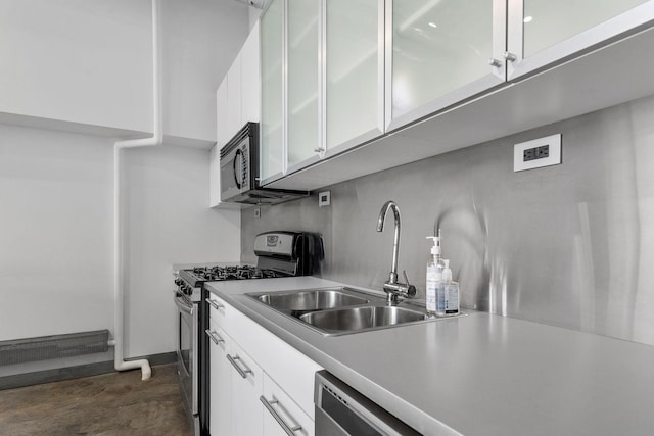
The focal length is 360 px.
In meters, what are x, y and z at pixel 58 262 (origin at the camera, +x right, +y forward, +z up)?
(-2.15, 2.92, -0.36)

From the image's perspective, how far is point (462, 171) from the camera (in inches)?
50.6

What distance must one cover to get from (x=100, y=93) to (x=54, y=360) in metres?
2.13

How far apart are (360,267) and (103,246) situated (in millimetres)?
2421

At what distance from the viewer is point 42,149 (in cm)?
288

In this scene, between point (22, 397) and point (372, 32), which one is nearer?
point (372, 32)

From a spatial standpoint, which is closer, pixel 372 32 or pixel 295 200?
pixel 372 32

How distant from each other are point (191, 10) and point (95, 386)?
3.17 metres

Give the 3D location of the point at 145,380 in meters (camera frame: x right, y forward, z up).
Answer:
(-1.44, 2.89, -1.29)

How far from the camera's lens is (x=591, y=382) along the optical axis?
61 cm

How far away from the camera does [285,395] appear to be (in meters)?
0.99

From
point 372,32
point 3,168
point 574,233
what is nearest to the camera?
point 574,233

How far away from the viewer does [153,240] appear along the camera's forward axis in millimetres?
3277

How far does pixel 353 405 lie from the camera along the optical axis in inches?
26.4

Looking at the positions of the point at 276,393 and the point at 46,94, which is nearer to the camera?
the point at 276,393

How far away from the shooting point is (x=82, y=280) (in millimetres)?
3006

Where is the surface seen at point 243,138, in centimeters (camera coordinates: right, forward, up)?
(-51, 223, 49)

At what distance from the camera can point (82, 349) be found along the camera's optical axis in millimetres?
2924

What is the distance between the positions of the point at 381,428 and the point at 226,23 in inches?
142

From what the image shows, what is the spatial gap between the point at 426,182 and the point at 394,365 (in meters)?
0.88

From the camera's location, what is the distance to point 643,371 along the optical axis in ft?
2.20

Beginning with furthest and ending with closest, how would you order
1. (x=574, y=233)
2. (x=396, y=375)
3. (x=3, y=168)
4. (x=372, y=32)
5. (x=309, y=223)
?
(x=3, y=168)
(x=309, y=223)
(x=372, y=32)
(x=574, y=233)
(x=396, y=375)

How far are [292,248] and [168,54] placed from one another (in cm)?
210
